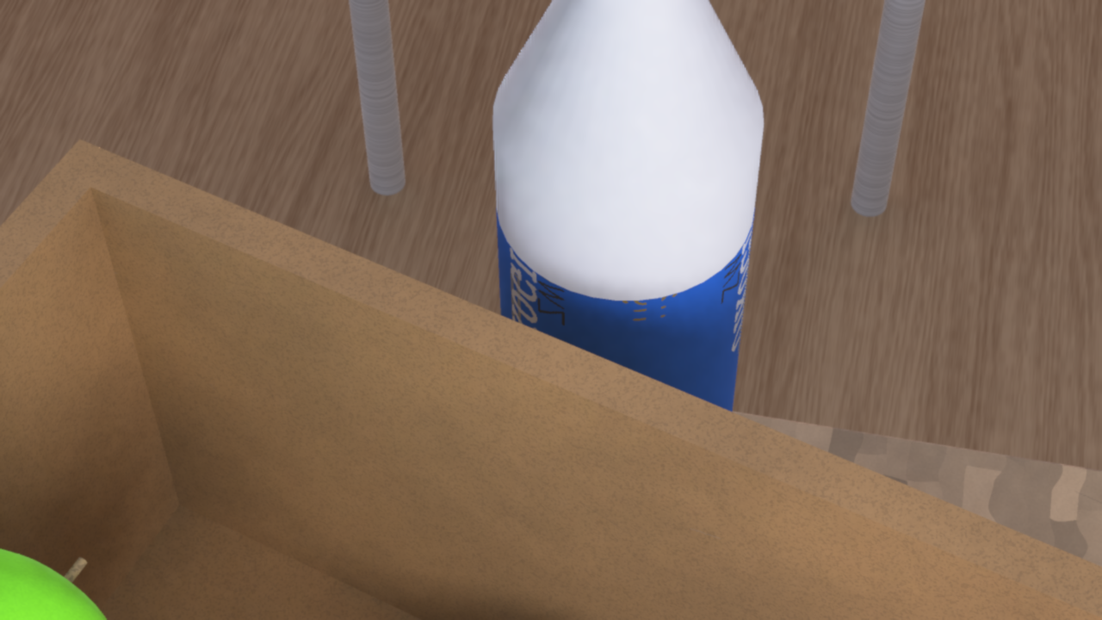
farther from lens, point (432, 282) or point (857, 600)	Point (432, 282).
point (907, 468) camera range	71.5 cm.
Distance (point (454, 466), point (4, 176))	111.2 cm.
